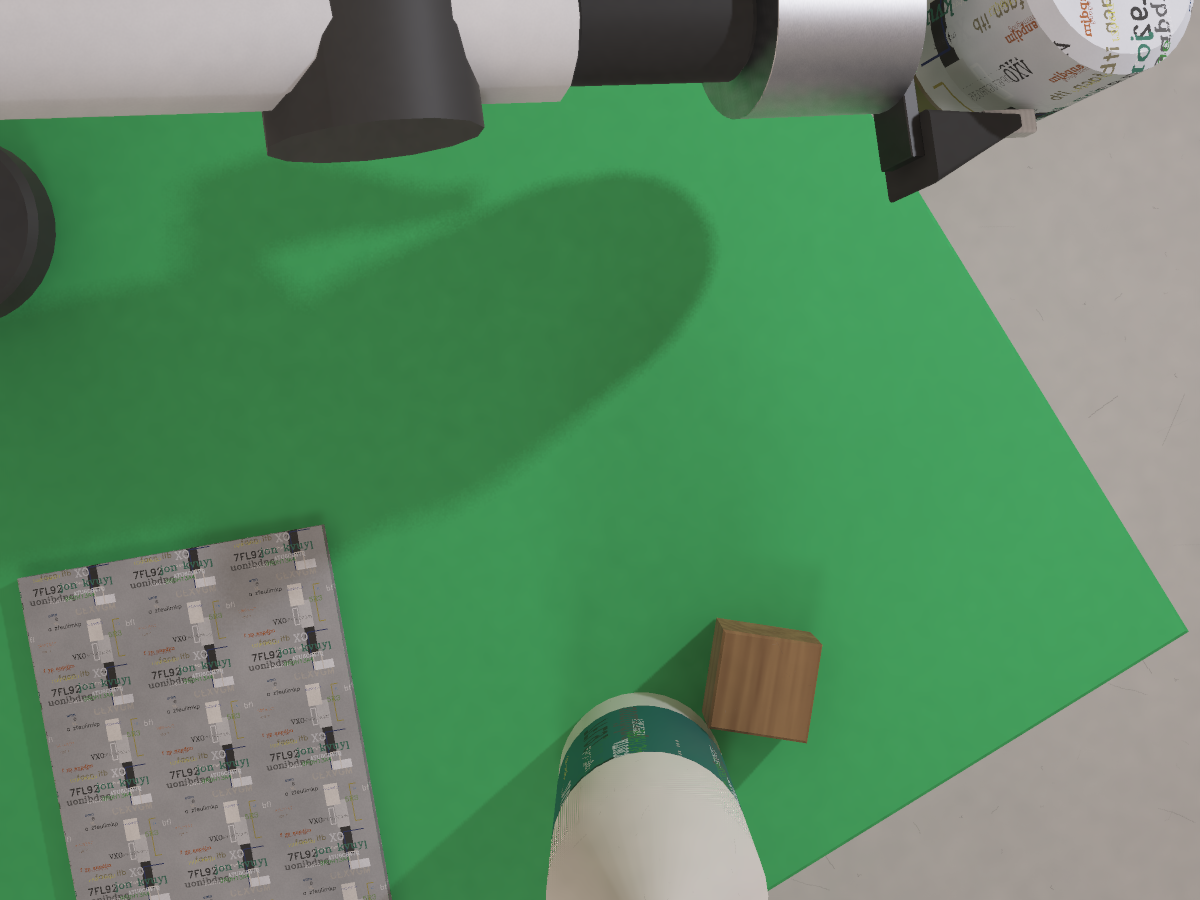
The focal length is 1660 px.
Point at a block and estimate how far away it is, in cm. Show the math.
Pixel: (761, 680)
Edges: (753, 734), (770, 626)
Size in the image = sqrt((770 - 753)**2 + (734 - 626)**2) = 109 px
True size ~ 5.5 cm
Depth = focal length * true size / size in the image = 1660 * 5.5 / 109 = 83.8 cm
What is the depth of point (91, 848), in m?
0.88
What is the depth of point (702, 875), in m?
0.62
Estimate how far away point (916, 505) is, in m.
0.89
